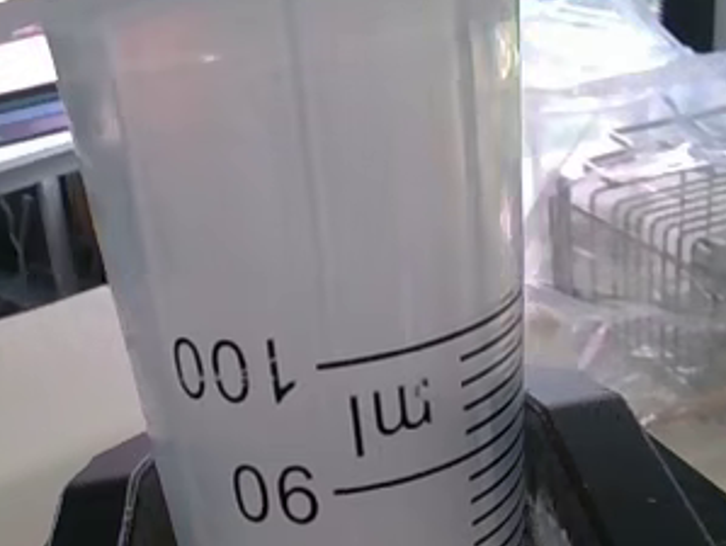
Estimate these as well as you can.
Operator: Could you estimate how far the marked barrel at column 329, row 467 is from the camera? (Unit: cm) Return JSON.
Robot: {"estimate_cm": 7.1}
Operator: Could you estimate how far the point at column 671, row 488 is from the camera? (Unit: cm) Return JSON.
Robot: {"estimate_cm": 7.0}
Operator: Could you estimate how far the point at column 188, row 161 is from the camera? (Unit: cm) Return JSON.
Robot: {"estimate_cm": 6.7}
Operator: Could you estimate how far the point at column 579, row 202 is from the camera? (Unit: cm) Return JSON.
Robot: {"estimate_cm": 48.0}
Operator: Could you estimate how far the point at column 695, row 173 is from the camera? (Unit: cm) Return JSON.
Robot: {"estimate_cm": 44.5}
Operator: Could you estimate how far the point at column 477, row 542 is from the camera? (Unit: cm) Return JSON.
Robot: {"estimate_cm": 7.8}
